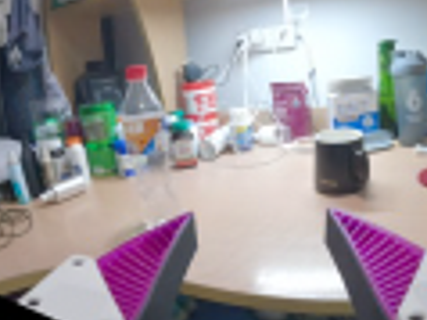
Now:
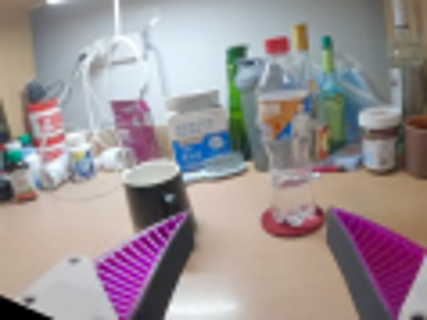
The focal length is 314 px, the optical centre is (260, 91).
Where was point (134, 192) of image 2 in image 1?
[324, 152]
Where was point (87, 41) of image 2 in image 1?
[243, 29]
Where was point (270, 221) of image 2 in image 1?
[425, 178]
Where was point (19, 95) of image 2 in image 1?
[173, 74]
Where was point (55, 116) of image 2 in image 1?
[212, 95]
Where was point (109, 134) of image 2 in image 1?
[264, 113]
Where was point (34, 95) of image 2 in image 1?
[191, 75]
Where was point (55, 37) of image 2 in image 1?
[205, 25]
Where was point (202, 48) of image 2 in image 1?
[347, 41]
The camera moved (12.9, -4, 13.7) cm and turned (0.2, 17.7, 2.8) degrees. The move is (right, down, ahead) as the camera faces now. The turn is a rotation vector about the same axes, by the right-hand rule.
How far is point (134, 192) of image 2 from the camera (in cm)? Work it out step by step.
In image 1: (324, 152)
Lens distortion: too large to triangulate
Depth: about 38.6 cm
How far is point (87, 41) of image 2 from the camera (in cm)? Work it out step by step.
In image 1: (243, 29)
Lens distortion: too large to triangulate
Depth: about 85.6 cm
